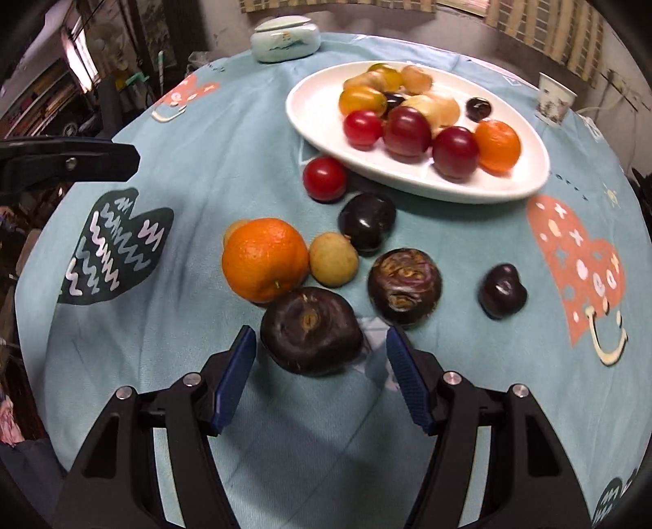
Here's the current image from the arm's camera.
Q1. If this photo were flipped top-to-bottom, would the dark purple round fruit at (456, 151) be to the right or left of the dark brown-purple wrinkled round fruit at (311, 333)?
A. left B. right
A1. B.

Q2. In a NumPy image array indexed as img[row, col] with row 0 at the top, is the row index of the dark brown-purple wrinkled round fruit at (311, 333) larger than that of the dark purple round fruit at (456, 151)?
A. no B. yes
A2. B.

